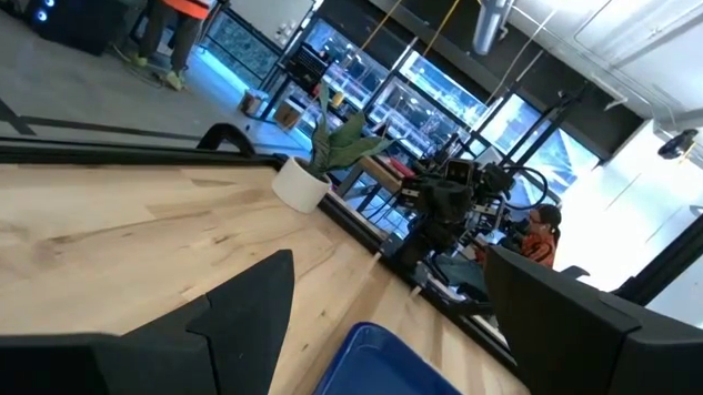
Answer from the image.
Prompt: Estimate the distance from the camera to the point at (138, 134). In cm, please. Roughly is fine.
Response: 246

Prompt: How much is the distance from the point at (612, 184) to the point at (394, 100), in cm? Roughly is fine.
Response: 278

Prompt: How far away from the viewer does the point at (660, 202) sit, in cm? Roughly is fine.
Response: 399

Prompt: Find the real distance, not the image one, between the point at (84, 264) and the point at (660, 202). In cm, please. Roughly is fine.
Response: 524

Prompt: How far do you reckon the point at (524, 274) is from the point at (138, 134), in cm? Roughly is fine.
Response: 284

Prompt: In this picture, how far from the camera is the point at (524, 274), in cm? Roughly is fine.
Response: 8

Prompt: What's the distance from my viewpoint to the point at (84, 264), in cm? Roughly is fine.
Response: 29

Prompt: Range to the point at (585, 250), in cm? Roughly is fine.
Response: 414

